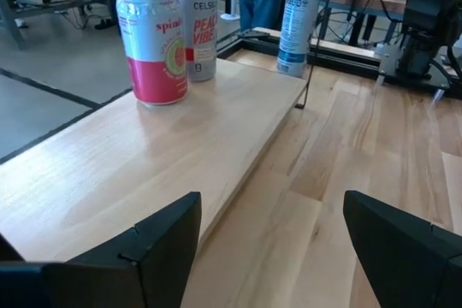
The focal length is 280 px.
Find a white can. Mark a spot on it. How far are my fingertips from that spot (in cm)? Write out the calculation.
Where the fingertips would meet: at (275, 205), depth: about 11.0 cm
White can: at (291, 68), depth: about 52.5 cm
Forward = object depth - fingertip depth = 52.5 - 11.0 = 41.5 cm
Right of the fingertips: about 6.8 cm
Down from the fingertips: about -18.7 cm
Straight-line distance = sqrt(forward^2 + right^2 + down^2) = sqrt(41.5^2 + 6.8^2 + (-18.7)^2) = 46.0 cm
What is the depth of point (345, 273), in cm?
23.8
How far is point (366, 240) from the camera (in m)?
0.090
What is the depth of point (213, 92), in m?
0.371
